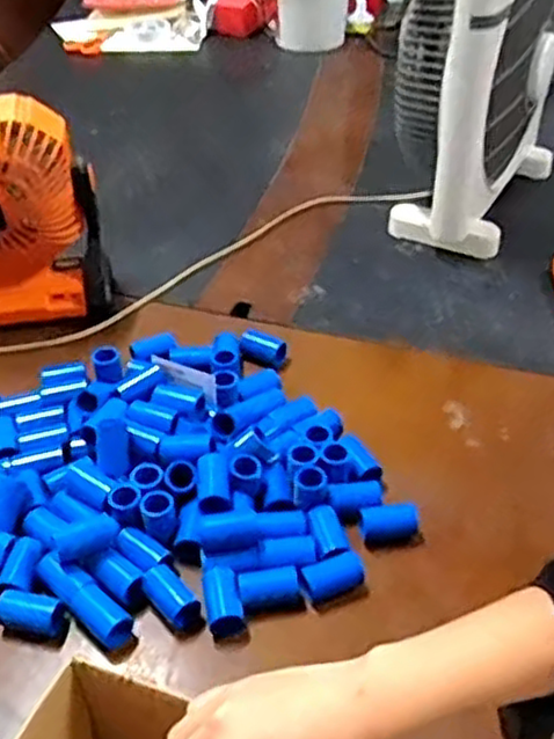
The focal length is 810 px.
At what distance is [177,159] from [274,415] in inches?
23.37

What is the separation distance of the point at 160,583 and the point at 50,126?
17.60 inches

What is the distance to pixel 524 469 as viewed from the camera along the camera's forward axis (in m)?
0.735

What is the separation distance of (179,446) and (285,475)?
93 mm

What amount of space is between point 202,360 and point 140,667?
316 mm

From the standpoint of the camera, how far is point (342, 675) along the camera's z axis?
0.394 metres

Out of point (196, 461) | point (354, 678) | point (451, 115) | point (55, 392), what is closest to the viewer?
point (354, 678)

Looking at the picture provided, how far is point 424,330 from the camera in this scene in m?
0.908

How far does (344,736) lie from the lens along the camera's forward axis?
376mm

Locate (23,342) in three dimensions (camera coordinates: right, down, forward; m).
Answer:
(-0.278, -0.029, 0.882)

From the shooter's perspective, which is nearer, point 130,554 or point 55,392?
point 130,554

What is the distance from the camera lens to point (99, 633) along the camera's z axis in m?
0.590

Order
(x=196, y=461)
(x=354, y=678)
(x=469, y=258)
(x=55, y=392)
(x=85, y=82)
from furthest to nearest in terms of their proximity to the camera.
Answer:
(x=85, y=82) > (x=469, y=258) > (x=55, y=392) > (x=196, y=461) > (x=354, y=678)

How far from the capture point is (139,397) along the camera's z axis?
735 millimetres

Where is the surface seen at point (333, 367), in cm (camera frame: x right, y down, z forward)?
(5.7, -0.1, 83.5)

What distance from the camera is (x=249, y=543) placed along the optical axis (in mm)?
626

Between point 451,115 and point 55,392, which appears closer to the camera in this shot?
point 55,392

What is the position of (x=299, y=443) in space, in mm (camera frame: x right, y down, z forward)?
(19, 64, 695)

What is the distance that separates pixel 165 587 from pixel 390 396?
0.314 meters

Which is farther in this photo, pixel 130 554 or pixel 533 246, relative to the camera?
pixel 533 246

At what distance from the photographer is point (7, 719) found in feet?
1.795

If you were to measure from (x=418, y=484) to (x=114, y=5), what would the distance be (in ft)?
4.636

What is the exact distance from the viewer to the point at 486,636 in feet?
1.281
